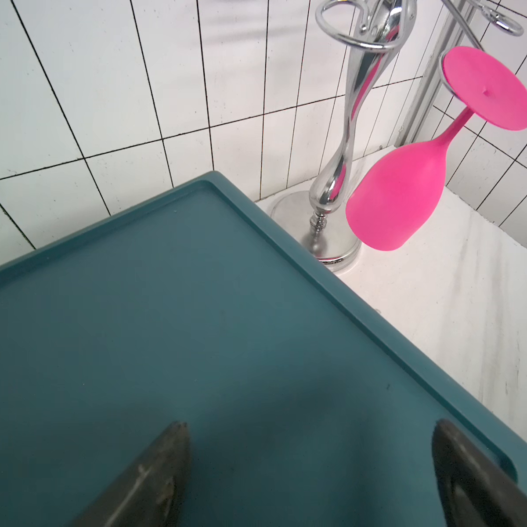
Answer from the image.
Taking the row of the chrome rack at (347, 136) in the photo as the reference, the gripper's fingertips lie below it.
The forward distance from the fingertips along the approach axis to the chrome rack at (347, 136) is 30 cm.
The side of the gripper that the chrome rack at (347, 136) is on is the right.
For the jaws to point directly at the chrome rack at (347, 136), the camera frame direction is up.
